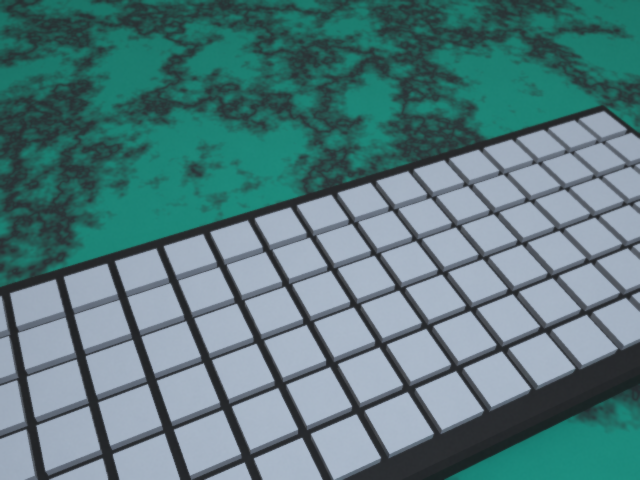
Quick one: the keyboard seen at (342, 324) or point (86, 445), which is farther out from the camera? keyboard seen at (342, 324)
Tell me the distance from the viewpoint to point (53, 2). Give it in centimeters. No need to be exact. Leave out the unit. 42
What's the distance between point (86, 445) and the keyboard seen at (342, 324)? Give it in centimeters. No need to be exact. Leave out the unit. 9
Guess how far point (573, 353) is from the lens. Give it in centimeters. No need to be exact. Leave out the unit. 23
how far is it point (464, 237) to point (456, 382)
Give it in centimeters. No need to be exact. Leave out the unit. 7
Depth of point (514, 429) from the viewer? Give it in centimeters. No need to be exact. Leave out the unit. 21
